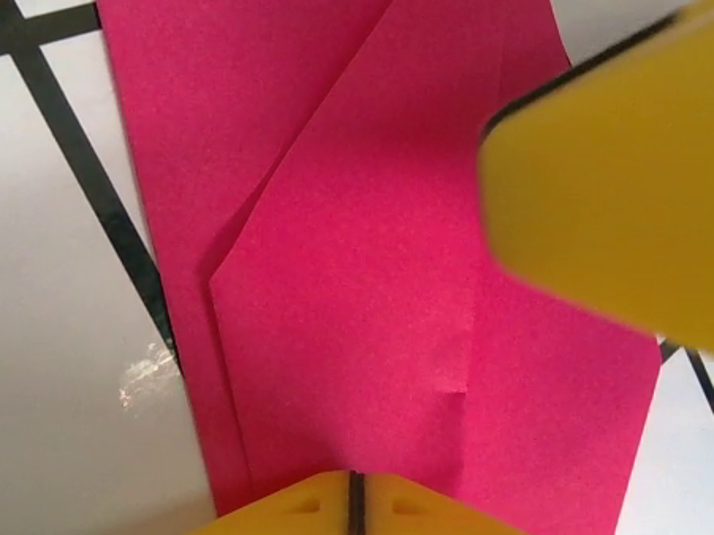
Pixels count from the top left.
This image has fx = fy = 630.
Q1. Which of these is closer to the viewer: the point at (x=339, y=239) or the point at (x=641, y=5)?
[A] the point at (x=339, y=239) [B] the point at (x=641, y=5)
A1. [A] the point at (x=339, y=239)

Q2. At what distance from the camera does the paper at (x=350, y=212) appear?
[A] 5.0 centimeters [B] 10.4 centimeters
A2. [B] 10.4 centimeters

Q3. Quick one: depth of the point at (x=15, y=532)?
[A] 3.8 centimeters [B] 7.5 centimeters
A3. [B] 7.5 centimeters

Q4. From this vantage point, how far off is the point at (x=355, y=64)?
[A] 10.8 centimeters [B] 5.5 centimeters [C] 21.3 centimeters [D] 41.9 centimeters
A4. [A] 10.8 centimeters

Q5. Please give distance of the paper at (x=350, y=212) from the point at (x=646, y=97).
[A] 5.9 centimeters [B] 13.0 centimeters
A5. [A] 5.9 centimeters

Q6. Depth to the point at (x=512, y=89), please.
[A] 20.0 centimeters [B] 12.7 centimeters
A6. [B] 12.7 centimeters

